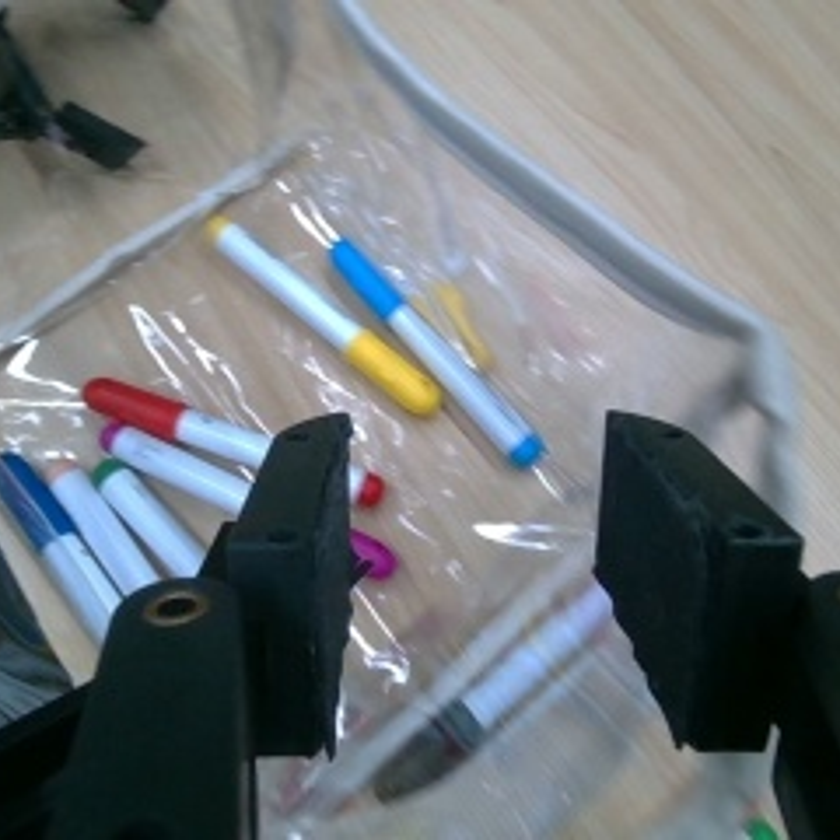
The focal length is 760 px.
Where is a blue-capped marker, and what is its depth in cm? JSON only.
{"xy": [509, 428], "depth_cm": 32.1}
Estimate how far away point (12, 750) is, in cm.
6.1
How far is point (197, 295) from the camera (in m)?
0.350
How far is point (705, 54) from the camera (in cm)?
41.2
